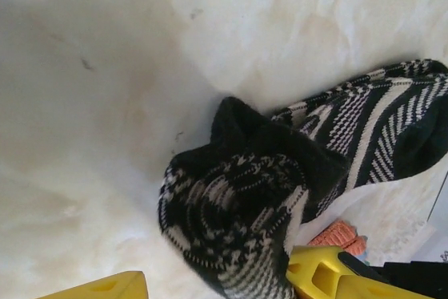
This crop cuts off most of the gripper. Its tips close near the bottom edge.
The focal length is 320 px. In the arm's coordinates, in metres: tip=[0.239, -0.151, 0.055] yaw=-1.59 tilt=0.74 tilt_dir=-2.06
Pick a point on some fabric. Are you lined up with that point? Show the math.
Fabric: pixel (238, 195)
Spot straight below the gripper: (230, 275)
Offset right in the picture ≈ 0.012 m
Offset up in the picture ≈ 0.019 m
Picture right, in the arm's axes = (cos(yaw), sin(yaw)) = (cos(-1.59), sin(-1.59)) = (-0.019, -1.000)
Picture up, in the arm's axes = (-sin(yaw), cos(yaw)) = (1.000, -0.019)
Move = offset right × picture right + offset up × picture up = 0.012 × (-0.019, -1.000) + 0.019 × (1.000, -0.019) = (0.019, -0.012) m
Target = tip + move = (0.239, -0.151) + (0.019, -0.012) = (0.258, -0.163) m
Length of the move = √(0.019² + (-0.012)²) = 0.022 m
Lined up (within 0.02 m)? 0.022 ≥ 0.02, so no
